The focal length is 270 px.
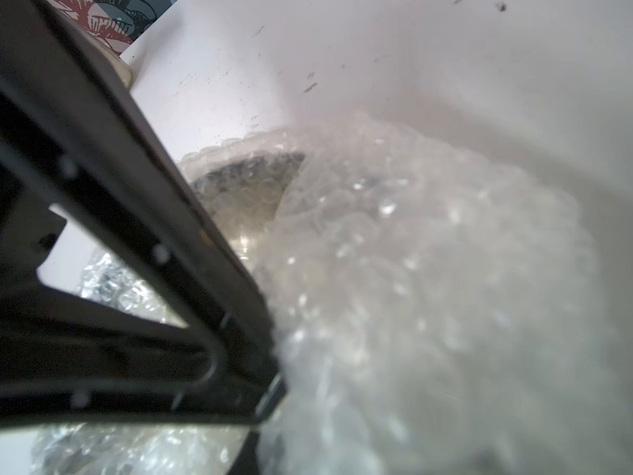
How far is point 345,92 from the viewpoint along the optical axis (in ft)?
0.513

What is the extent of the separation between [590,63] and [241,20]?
0.801 feet

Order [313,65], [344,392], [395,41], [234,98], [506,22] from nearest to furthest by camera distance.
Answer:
1. [344,392]
2. [506,22]
3. [395,41]
4. [313,65]
5. [234,98]

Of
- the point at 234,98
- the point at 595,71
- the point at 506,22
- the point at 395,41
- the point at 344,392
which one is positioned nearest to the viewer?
the point at 344,392

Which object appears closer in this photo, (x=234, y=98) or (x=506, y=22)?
(x=506, y=22)

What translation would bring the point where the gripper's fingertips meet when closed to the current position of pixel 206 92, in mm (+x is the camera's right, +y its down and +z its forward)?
(-89, -163, 123)

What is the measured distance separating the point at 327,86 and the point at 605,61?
12.2 centimetres

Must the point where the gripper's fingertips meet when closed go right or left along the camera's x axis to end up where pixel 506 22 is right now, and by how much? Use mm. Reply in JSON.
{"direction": "right", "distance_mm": 94}

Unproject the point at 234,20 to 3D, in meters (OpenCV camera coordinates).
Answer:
(-0.076, -0.185, 0.239)

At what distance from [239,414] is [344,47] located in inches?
7.41

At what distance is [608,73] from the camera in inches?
4.19

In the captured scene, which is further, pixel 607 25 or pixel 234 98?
pixel 234 98

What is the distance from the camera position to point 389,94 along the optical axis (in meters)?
0.144

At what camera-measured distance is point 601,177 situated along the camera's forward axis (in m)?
0.097

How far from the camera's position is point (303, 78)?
17.5 centimetres

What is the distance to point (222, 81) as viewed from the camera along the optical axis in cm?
21.3

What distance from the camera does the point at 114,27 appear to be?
0.376m

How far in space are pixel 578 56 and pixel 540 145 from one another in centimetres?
4.1

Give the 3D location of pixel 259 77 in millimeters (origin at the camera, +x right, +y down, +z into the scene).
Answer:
(-42, -110, 195)

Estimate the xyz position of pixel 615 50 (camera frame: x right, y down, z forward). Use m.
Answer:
(0.117, -0.068, 0.108)

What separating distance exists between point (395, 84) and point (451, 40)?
0.108ft

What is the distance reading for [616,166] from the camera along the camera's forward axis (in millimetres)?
96

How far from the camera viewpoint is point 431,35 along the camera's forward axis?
0.477 feet

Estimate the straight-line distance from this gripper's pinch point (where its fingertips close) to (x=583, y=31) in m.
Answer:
0.175

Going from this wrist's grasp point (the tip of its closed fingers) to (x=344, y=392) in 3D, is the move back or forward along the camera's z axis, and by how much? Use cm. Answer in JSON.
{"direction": "back", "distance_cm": 2.9}

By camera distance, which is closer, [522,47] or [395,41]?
[522,47]

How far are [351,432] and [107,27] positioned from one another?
549 mm
